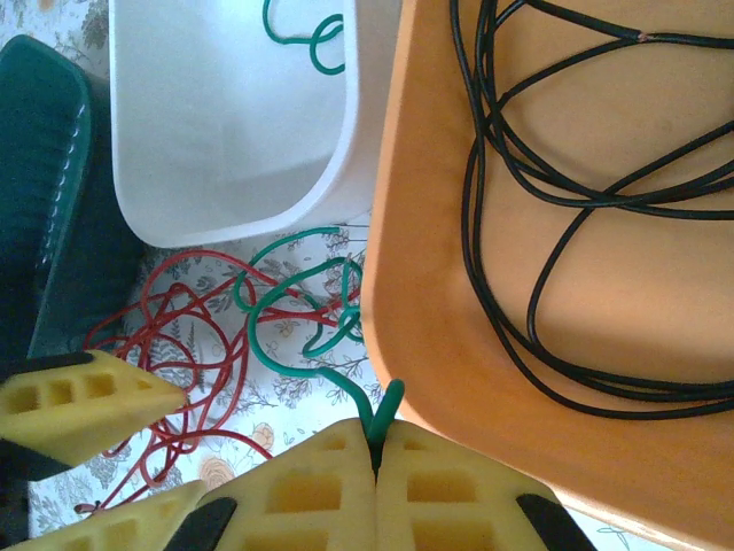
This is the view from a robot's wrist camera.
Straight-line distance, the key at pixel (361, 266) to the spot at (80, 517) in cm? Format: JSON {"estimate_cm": null}
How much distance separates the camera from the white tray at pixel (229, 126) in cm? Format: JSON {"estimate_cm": 28.9}
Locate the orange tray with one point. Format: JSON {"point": [423, 299]}
